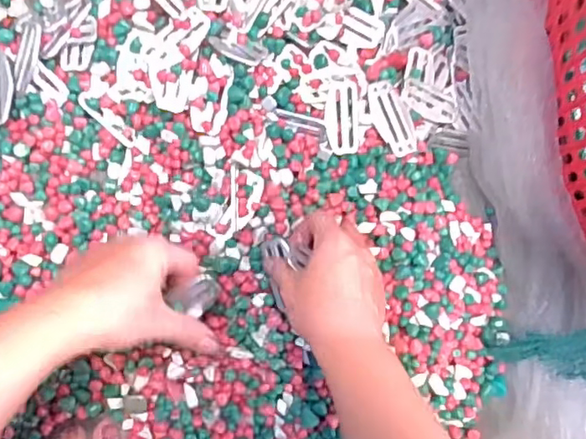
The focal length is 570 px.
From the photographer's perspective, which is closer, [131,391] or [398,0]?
[131,391]

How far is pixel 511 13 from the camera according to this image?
1.558 ft

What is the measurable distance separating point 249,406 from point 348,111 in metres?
0.259

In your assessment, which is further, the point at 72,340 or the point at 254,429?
the point at 254,429

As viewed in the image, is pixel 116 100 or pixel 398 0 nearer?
pixel 116 100

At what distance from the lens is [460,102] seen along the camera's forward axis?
523 millimetres

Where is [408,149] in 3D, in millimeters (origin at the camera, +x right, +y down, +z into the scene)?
(98, -60, 491)

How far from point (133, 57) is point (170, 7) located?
0.048m

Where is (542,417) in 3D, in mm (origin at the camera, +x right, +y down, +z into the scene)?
(214, 171, 486)

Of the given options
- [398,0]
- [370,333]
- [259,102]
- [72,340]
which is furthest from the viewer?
[398,0]

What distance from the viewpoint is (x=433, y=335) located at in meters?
0.475

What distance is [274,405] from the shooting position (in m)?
0.457

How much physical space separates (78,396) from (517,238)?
0.398 m

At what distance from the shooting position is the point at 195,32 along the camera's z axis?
1.491 ft

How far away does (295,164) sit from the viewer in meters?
0.476

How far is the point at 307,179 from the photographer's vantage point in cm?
47.5

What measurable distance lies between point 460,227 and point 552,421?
0.600ft

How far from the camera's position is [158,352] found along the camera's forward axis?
0.434 metres

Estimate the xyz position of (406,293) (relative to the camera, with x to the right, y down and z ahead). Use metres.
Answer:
(0.093, 0.062, 0.469)

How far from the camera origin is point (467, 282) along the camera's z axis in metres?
0.501

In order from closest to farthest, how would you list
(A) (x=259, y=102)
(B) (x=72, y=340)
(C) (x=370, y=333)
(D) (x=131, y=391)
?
(B) (x=72, y=340) < (C) (x=370, y=333) < (D) (x=131, y=391) < (A) (x=259, y=102)

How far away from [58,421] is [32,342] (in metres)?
0.157

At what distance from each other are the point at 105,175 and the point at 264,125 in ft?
0.452
